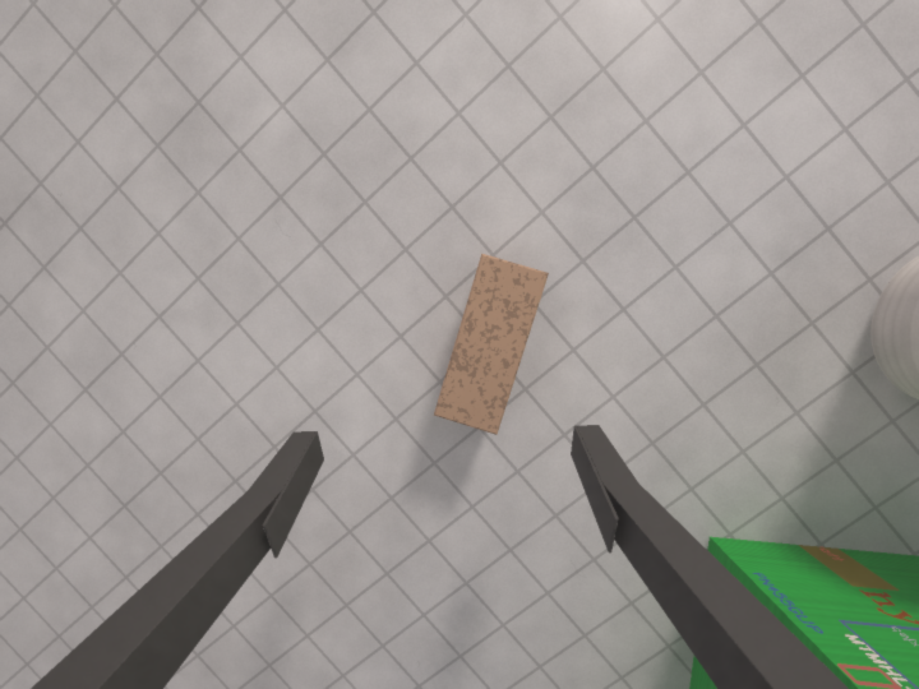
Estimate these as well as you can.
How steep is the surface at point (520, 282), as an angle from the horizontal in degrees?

0°

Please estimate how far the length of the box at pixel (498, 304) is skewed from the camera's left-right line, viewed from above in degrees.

73°

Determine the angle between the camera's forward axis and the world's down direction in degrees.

7°

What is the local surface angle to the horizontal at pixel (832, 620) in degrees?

90°

